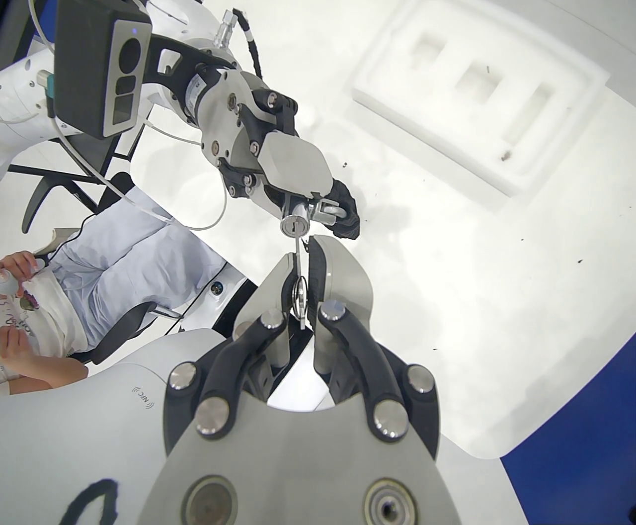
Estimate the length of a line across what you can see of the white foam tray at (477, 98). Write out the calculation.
Real size ~ 21.9 cm
Opposite edges: (438, 150), (520, 18)
Size in pixels = sqrt((520 - 438)**2 + (150 - 18)**2) = 155 px
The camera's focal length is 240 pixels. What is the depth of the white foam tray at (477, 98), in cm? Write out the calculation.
Distance from the camera = focal length * real size / size in pixels = 240 * 21.9 / 155 = 33.9 cm
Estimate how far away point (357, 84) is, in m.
0.36
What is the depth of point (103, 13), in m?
0.09
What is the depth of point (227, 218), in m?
0.50
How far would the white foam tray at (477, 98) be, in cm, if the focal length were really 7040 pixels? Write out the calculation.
Distance from the camera = focal length * real size / size in pixels = 7040 * 21.9 / 155 = 994.7 cm
